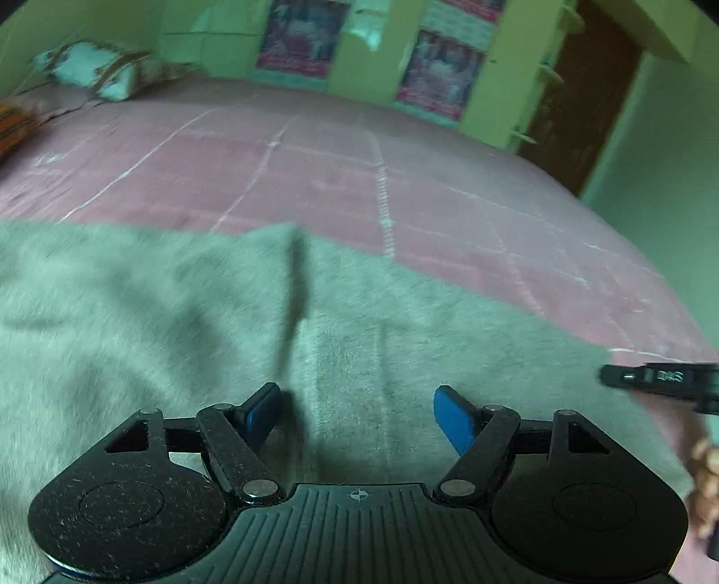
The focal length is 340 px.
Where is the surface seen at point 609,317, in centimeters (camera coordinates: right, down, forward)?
(31.1, 0.7, 33.5)

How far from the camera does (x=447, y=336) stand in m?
0.213

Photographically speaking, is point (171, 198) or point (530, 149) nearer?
point (171, 198)

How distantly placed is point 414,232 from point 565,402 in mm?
212

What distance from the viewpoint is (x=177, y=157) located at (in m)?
0.322

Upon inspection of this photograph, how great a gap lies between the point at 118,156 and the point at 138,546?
1.416 feet

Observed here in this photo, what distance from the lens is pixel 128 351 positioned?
0.434 ft

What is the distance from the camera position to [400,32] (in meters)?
1.235

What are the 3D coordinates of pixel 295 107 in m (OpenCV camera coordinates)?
(-0.144, -0.459, 0.642)

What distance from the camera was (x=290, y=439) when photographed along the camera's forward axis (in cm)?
13.4

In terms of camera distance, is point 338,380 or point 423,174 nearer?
point 338,380

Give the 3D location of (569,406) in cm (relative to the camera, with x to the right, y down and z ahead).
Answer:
(14.3, 6.4, 19.1)

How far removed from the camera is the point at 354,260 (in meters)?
0.235

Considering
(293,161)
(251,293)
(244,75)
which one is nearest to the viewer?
(251,293)

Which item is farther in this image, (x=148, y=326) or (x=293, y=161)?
(x=293, y=161)

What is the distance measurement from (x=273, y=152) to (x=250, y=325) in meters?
0.306

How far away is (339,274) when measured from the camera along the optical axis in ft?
0.734

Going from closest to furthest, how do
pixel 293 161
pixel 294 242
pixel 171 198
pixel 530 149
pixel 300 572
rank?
pixel 300 572 < pixel 294 242 < pixel 171 198 < pixel 293 161 < pixel 530 149

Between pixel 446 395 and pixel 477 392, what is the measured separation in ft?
0.202

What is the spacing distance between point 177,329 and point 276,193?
20.0 centimetres

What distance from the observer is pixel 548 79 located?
156.5 centimetres

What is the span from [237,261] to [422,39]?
1768 millimetres

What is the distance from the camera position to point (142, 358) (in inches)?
5.24
